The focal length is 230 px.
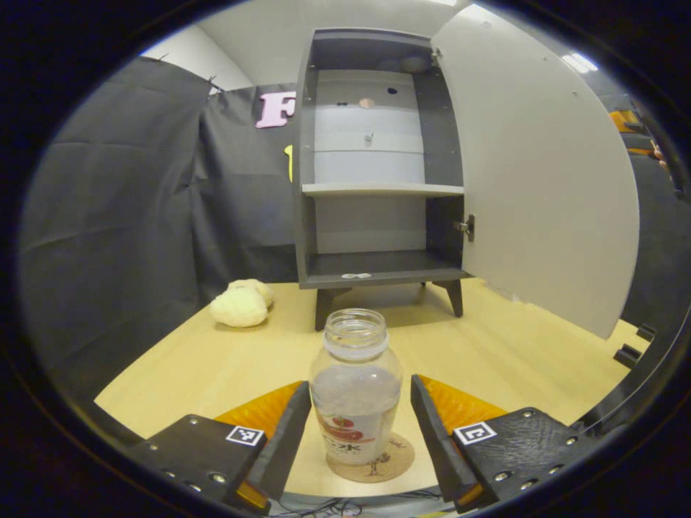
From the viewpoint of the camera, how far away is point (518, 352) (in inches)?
13.59

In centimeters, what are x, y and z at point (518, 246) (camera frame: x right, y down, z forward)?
(29.9, -2.6, 31.7)

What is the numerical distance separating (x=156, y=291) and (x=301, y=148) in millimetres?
920

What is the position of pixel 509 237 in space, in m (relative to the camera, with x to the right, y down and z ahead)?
(0.296, -0.045, 0.340)

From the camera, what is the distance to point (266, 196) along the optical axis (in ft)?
3.705

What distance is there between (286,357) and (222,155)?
124.5 cm

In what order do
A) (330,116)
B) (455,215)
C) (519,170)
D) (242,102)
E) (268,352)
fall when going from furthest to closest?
1. (242,102)
2. (330,116)
3. (455,215)
4. (268,352)
5. (519,170)

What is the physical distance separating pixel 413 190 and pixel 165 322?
3.734 feet

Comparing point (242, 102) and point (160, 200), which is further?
point (242, 102)

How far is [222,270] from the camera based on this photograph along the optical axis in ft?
3.711

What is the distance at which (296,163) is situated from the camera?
1.459 ft

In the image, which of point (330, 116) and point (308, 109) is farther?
point (330, 116)

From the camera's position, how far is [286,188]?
1.159 meters

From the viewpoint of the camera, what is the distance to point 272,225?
1.140m

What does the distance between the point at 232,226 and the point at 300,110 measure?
0.858 metres

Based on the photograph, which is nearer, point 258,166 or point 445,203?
point 445,203

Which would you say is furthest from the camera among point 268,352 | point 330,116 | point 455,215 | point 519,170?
point 330,116

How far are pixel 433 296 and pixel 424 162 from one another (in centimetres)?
54.2

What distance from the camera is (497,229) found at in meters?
0.370

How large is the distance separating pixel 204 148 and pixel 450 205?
1350 millimetres

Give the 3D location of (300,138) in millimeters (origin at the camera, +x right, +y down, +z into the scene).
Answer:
(-100, -299, 433)

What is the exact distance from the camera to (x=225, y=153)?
106.3cm

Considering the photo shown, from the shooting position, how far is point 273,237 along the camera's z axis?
1.145 m
